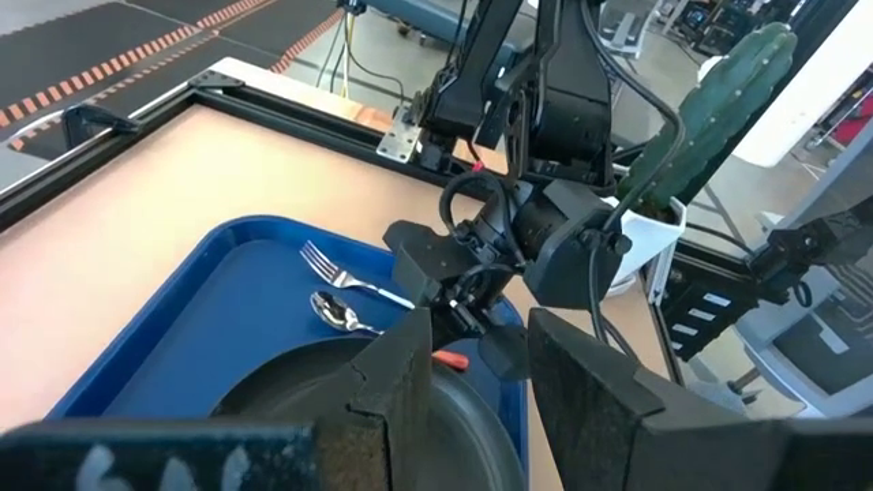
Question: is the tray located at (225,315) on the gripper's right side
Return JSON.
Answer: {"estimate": false}

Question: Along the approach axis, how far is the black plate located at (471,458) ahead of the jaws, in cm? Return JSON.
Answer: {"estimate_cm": 20.7}

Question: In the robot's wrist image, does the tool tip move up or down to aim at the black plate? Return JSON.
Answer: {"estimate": "down"}

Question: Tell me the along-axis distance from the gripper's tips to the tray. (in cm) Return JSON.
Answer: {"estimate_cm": 31.2}

